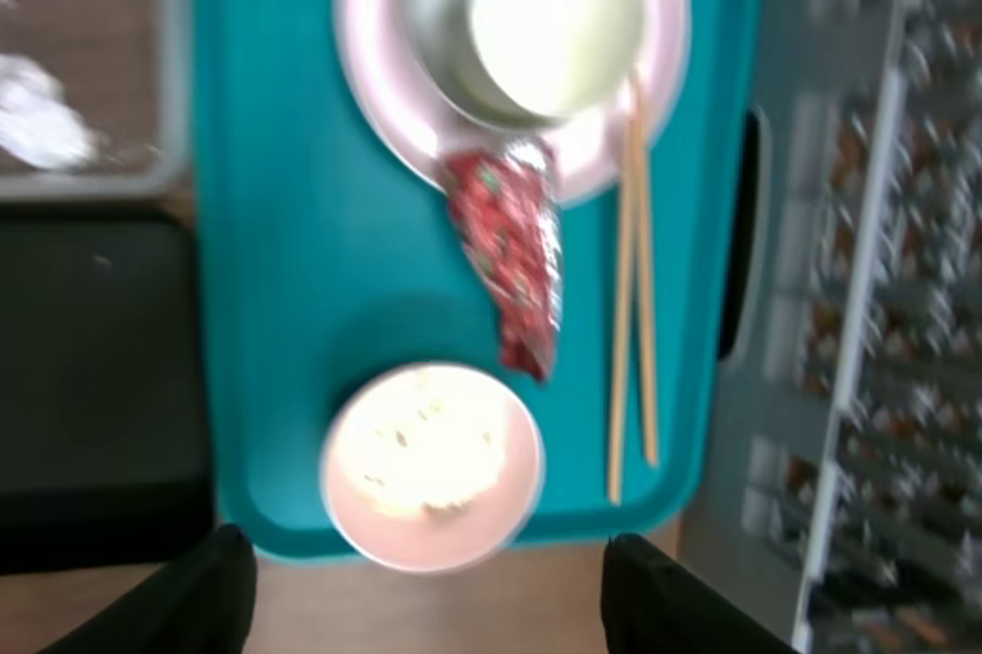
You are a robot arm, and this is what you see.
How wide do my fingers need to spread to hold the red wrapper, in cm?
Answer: About 4.7cm across.
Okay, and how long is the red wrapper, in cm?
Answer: 12.5cm or so.
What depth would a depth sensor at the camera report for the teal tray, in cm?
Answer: I'd estimate 34.7cm.
